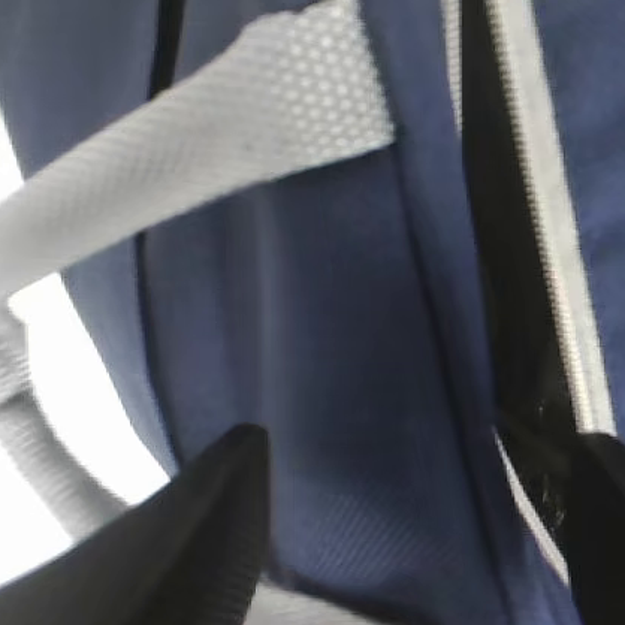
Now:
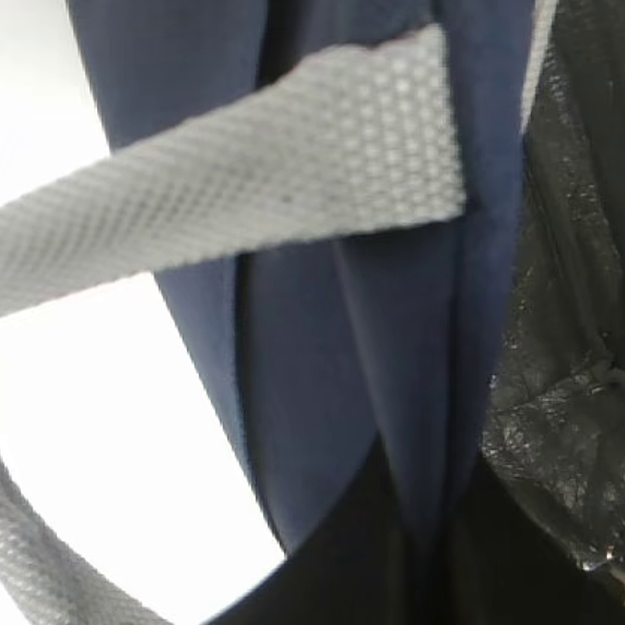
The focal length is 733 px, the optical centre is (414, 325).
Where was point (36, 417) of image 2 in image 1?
out of view
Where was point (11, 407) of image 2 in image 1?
out of view
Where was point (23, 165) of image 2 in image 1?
out of view
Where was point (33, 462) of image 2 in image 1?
out of view
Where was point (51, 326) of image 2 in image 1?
out of view
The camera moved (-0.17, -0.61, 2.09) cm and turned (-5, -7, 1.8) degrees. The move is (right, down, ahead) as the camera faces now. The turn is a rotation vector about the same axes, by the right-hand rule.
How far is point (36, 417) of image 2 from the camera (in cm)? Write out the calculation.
Same point in image 1: out of view, so can't triangulate
Estimated depth ~ 28.3 cm
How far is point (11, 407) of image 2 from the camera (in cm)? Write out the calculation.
Same point in image 1: out of view, so can't triangulate
Estimated depth ~ 27.9 cm
